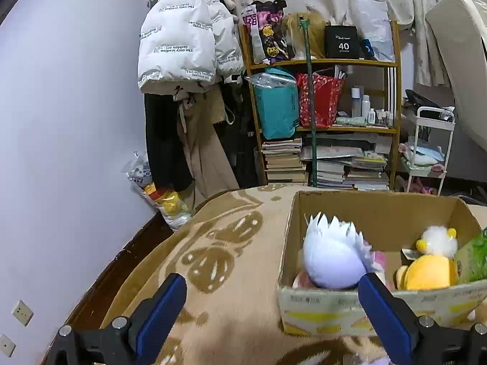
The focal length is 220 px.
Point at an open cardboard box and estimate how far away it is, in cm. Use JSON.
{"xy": [348, 309], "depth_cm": 17.6}
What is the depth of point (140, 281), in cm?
38.7
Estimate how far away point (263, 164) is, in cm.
110.0
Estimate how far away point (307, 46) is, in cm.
73.8
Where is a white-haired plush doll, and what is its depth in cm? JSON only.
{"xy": [332, 254], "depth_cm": 15.6}
